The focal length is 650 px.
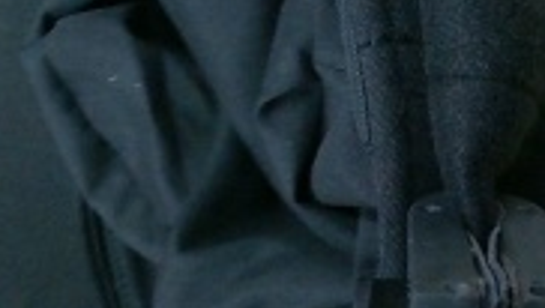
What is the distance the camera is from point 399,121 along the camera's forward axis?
0.107 m

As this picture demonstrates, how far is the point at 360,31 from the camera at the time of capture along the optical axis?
0.106m

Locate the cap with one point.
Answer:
[235,115]

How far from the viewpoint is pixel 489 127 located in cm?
9.6

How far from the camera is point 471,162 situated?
9.7 cm
